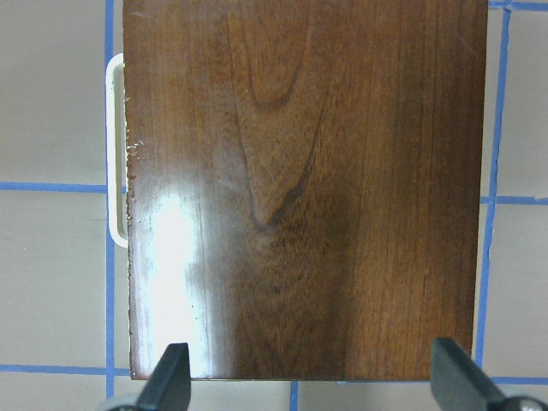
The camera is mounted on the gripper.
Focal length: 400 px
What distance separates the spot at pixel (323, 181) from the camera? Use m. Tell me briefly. The range from the camera to the spot at pixel (323, 181) is 0.295 m.
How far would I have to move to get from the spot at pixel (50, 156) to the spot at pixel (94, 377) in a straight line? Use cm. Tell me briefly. The spot at pixel (50, 156) and the spot at pixel (94, 377) are 29.5 cm apart.
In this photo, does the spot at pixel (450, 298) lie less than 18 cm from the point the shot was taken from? No.
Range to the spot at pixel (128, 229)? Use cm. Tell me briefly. The spot at pixel (128, 229) lies at roughly 29.7 cm from the camera.
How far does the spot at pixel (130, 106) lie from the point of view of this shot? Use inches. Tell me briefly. The z-distance from the camera to the spot at pixel (130, 106) is 11.4 in.
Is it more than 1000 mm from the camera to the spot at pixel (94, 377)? No.
